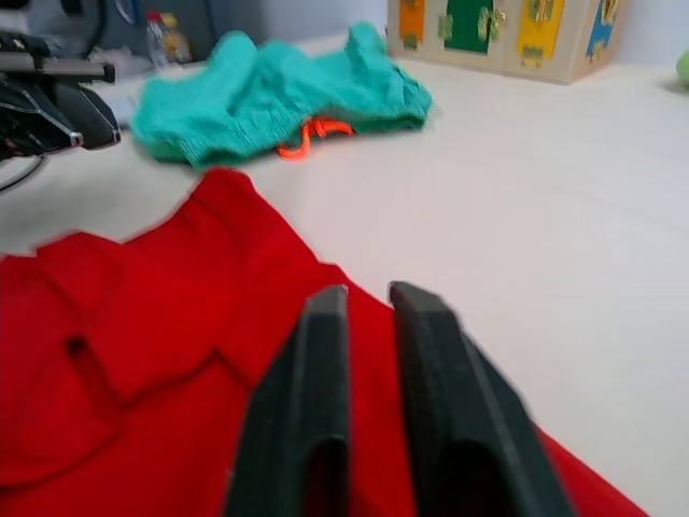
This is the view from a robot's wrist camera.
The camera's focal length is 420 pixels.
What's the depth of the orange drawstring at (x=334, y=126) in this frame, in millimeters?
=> Approximately 377 mm.
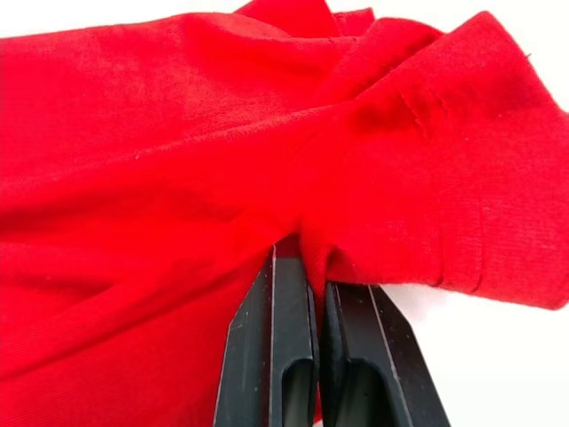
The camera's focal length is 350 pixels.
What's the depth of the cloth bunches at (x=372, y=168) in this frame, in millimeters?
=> Approximately 73 mm.
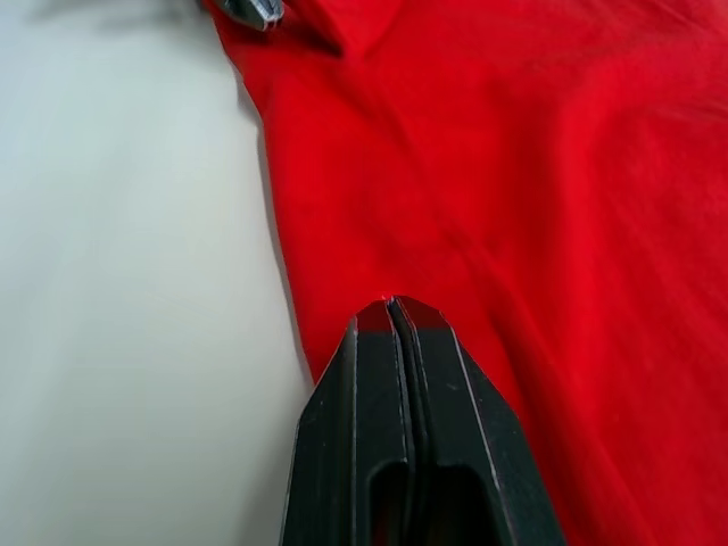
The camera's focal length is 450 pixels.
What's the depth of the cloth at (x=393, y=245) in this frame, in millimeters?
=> Approximately 121 mm.
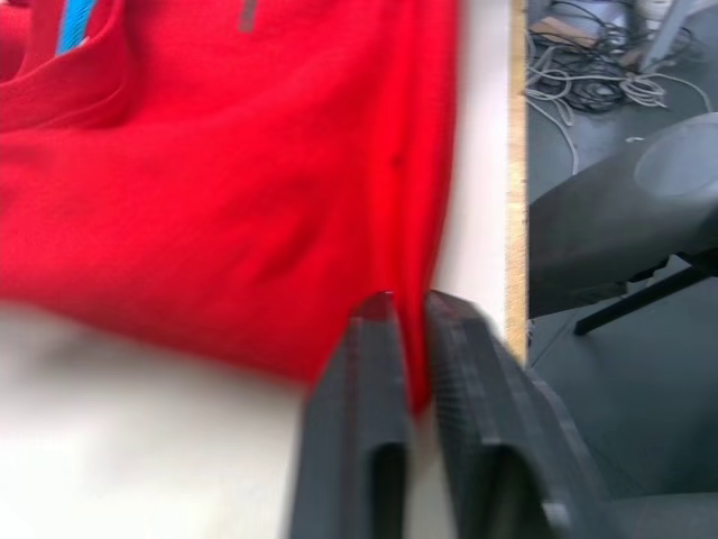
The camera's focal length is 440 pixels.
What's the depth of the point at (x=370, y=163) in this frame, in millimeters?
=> Approximately 122 mm.
